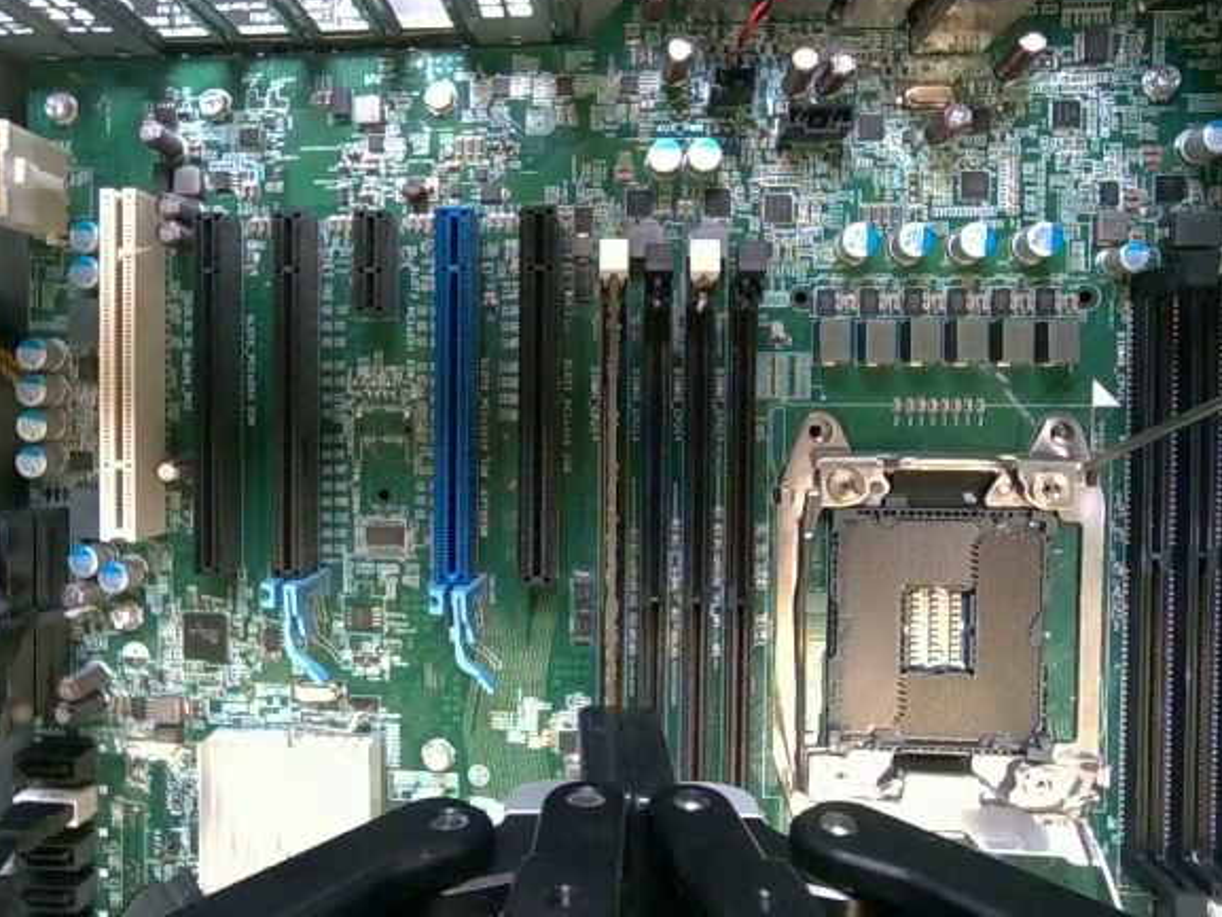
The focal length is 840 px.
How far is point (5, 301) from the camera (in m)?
0.22
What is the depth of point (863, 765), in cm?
19.9
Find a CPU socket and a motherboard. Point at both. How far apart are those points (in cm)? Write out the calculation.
CPU socket: pixel (937, 608), depth ≈ 19.9 cm
Motherboard: pixel (386, 471), depth ≈ 21.2 cm
Offset in the image plane ≈ 13.8 cm
Depth offset = 21.2 − 19.9 = 1.3 cm
Distance = √(offset in the image plane² + depth offset²) = √(13.8² + 1.3²) = 13.9 cm
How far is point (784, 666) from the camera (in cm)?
20.3
